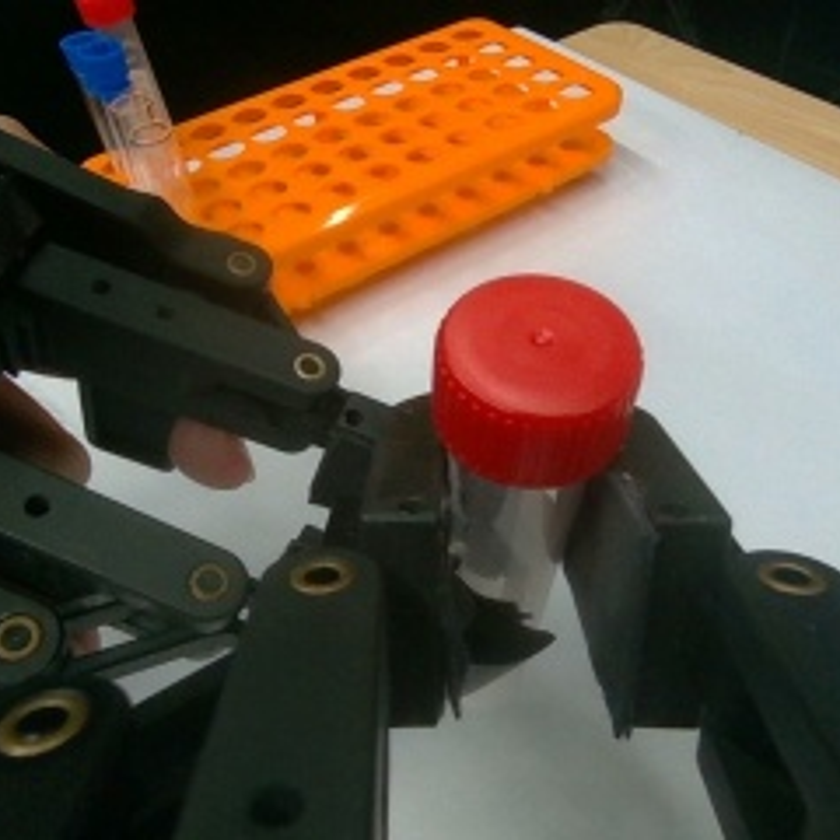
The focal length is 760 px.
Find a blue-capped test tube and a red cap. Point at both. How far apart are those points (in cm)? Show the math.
Blue-capped test tube: pixel (134, 127), depth ≈ 29.0 cm
Red cap: pixel (537, 365), depth ≈ 7.8 cm
Offset across the image ≈ 16.5 cm
Depth offset = 29.0 − 7.8 = 21.2 cm
Total distance = √(offset across the image² + depth offset²) = √(16.5² + 21.2²) = 26.9 cm
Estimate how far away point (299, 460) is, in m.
0.290
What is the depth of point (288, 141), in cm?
35.6
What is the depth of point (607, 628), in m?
0.086
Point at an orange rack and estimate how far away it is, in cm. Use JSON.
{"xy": [379, 155], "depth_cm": 34.1}
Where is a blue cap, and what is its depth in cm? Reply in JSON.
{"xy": [96, 54], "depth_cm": 27.6}
